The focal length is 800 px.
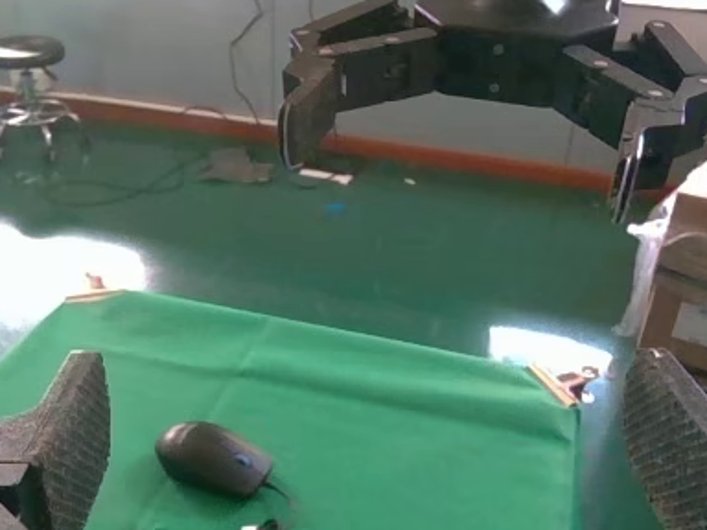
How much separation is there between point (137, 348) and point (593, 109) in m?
0.605

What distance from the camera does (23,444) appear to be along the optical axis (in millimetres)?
119

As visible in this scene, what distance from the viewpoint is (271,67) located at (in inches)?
117.56

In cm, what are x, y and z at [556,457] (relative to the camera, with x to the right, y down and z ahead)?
(18.1, 17.3, 71.4)

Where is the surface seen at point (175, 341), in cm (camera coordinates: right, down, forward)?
(-18.5, 8.0, 82.3)

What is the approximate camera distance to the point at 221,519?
2.009 ft

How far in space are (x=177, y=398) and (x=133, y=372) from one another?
61 mm

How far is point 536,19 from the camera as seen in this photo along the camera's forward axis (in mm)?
327

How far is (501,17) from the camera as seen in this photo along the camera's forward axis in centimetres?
33.2

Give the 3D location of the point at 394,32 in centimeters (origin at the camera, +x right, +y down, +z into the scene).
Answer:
(1.7, -9.6, 34.3)

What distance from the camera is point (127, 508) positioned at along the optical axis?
61.4 cm

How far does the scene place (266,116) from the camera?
10.084 feet

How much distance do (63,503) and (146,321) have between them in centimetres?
74.8

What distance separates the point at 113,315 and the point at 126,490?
0.271 meters

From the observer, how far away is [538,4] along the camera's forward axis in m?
0.332

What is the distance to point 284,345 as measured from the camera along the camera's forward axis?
834mm
